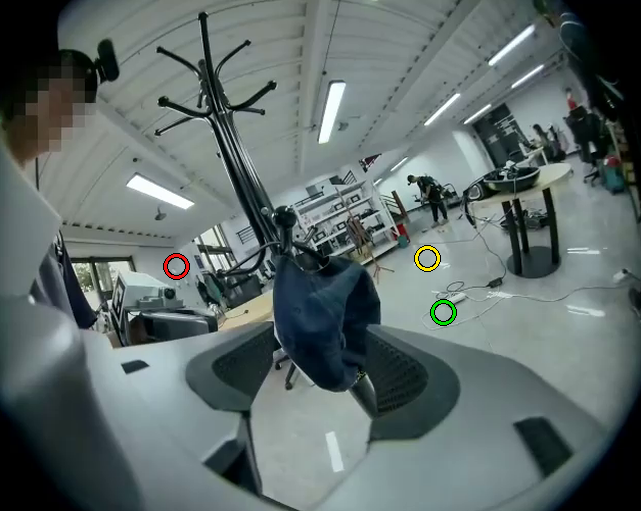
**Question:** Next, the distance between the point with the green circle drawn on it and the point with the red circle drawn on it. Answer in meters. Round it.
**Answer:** Approx. 5.2 m.

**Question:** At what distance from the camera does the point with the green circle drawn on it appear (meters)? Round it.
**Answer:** Approx. 1.1 m.

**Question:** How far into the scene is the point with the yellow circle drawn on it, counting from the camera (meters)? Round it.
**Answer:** Approx. 2.2 m.

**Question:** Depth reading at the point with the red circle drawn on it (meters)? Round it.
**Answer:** Approx. 3.1 m.

